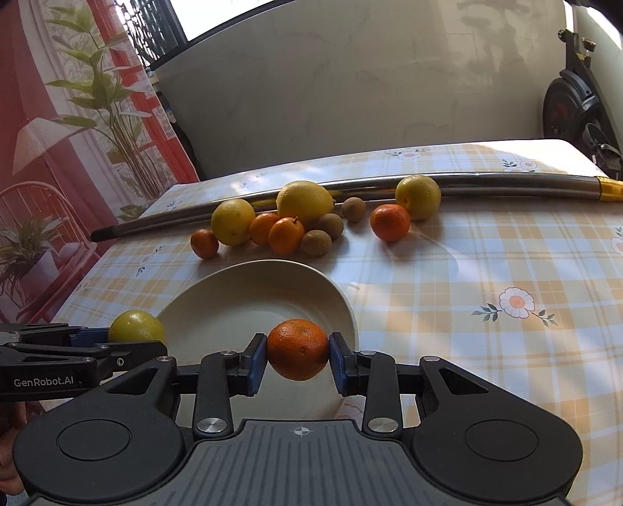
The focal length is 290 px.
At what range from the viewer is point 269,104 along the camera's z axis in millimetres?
1354

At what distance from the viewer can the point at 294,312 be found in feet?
0.79

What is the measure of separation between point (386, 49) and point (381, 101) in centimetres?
27.3

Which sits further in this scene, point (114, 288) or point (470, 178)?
point (114, 288)

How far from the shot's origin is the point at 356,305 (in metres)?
0.23

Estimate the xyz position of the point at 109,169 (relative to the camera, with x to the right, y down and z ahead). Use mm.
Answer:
(-642, -349, 792)

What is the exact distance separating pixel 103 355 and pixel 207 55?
5.531ft

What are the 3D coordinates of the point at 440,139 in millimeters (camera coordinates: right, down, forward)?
(695, -647, 1198)

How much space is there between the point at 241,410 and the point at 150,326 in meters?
0.09

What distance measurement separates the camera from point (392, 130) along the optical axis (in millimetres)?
1259

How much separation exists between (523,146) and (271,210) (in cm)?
43.0

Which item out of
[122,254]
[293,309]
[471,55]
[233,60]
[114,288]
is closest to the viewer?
[293,309]

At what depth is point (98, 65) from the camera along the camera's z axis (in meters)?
0.63

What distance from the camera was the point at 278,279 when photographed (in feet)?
0.85

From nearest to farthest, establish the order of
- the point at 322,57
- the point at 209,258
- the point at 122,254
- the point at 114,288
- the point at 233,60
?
the point at 209,258 → the point at 114,288 → the point at 122,254 → the point at 322,57 → the point at 233,60

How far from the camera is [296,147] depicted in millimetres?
1494

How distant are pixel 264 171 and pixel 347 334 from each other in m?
0.43

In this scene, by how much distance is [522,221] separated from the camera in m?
0.23

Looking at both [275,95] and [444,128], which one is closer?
[444,128]

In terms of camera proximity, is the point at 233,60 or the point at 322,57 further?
the point at 233,60

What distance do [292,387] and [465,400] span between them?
148mm

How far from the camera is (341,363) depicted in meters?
0.10

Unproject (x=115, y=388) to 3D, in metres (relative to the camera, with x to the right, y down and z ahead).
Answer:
(-0.052, 0.033, 0.066)
